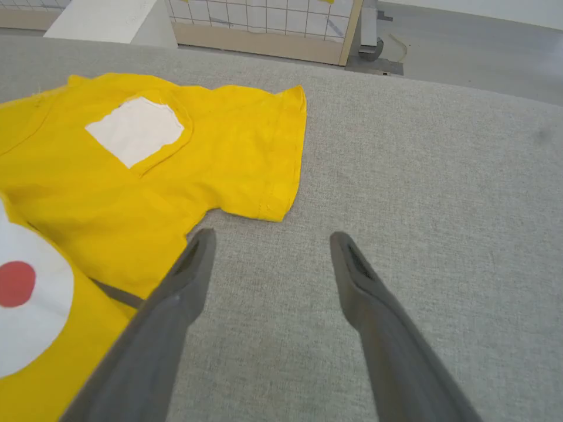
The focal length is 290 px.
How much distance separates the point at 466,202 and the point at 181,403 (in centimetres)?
22.8

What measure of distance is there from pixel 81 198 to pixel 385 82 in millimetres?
268

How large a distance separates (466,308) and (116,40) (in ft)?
2.42

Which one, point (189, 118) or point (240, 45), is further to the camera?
point (240, 45)

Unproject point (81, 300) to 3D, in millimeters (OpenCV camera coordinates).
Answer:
(-111, 50, 152)

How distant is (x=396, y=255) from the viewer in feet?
0.64

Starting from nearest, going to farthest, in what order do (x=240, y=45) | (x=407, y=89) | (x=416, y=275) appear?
(x=416, y=275) → (x=407, y=89) → (x=240, y=45)

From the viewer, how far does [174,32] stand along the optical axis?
0.74 meters

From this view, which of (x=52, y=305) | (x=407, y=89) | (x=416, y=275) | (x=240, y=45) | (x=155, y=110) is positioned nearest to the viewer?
(x=52, y=305)

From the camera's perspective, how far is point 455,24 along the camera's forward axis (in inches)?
31.30

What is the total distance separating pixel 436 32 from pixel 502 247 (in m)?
0.86

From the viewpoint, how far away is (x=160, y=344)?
6.8 cm

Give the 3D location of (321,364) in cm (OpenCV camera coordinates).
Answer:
(2.3, 8.7, 16.6)

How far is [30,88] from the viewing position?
237 mm

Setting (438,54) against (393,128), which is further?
(438,54)

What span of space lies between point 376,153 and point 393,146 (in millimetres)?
16

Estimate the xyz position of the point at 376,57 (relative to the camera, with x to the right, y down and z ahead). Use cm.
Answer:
(23.8, -38.5, 73.3)

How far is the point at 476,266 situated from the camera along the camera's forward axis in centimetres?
19.8

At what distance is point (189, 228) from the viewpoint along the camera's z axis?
19.0cm

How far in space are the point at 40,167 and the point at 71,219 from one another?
2.16 inches

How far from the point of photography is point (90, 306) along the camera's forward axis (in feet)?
0.50

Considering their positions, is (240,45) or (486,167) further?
(240,45)

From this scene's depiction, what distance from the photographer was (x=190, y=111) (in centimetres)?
23.1
